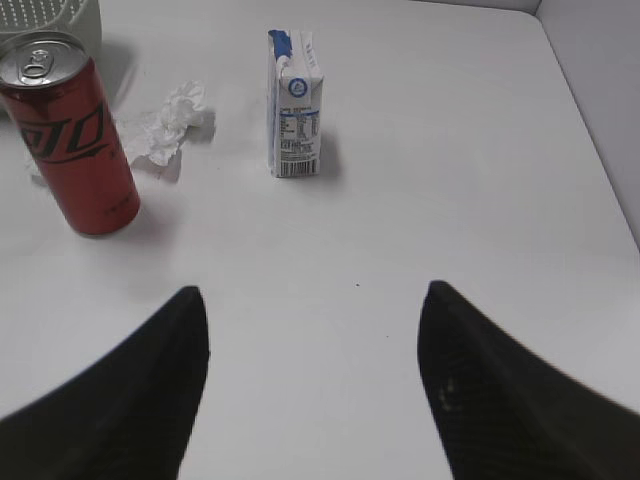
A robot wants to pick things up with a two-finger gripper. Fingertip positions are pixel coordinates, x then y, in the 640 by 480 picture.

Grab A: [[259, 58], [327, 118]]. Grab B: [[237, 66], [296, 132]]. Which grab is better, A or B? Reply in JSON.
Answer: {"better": "A", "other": "slips"}

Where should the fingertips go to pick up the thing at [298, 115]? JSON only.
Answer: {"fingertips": [[255, 88], [327, 82]]}

